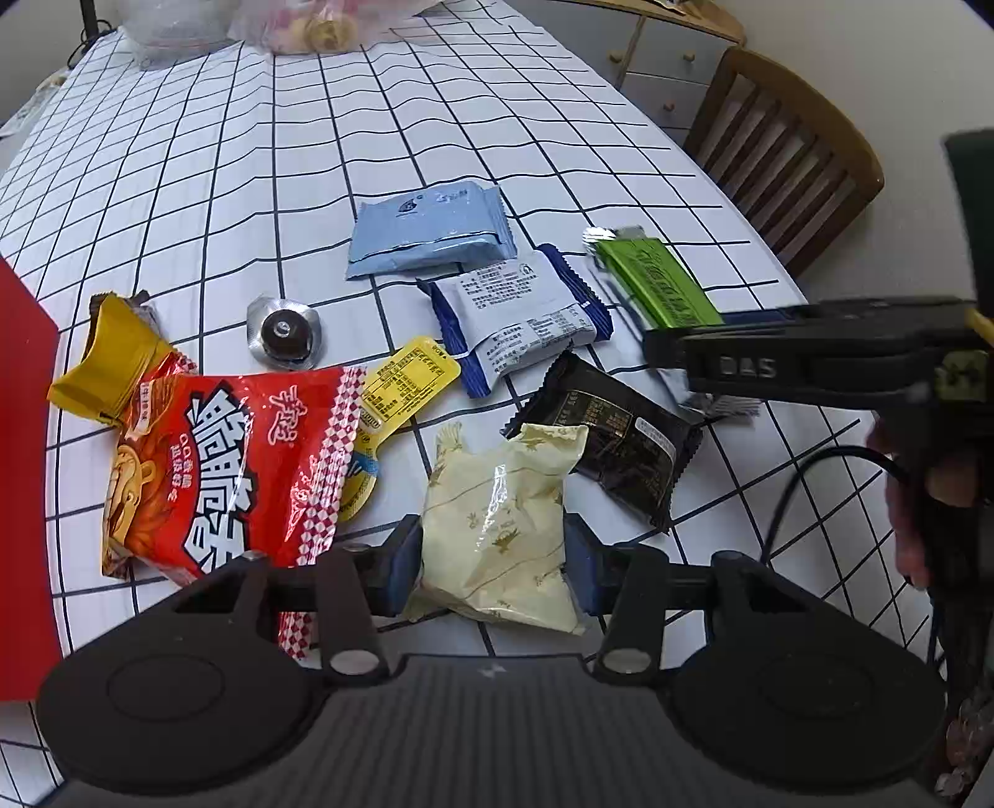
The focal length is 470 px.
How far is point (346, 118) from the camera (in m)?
0.29
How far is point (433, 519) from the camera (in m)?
0.13
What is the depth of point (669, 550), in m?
0.19
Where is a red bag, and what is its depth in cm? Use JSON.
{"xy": [225, 467], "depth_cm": 13.3}
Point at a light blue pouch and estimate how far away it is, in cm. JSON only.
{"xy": [457, 222], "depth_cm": 22.2}
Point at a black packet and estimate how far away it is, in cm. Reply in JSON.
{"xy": [640, 447], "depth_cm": 17.3}
